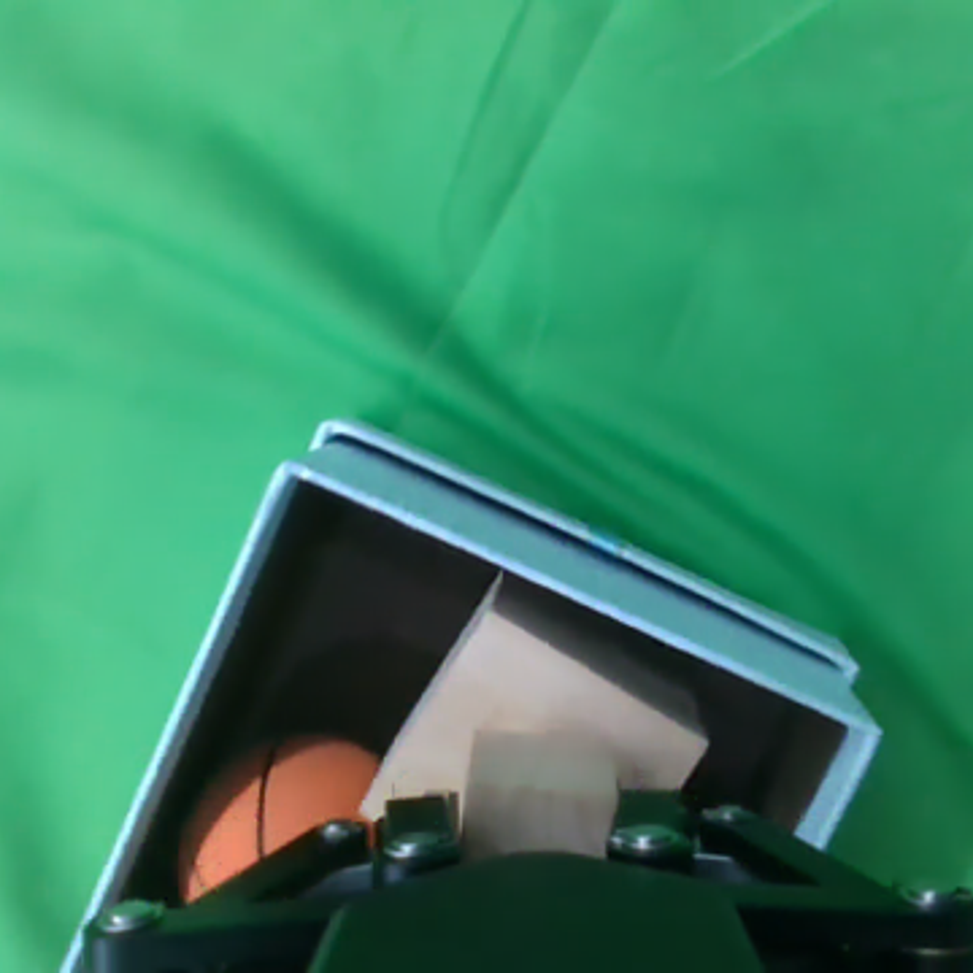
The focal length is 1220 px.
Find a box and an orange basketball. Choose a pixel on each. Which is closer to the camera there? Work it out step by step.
Box: pixel (363, 622), depth ≈ 34.2 cm
Orange basketball: pixel (295, 785), depth ≈ 29.7 cm
Comparison: 29.7 < 34.2
Closer to the camera: orange basketball
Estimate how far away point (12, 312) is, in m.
0.340
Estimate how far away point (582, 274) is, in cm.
33.1
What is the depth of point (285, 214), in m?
0.333
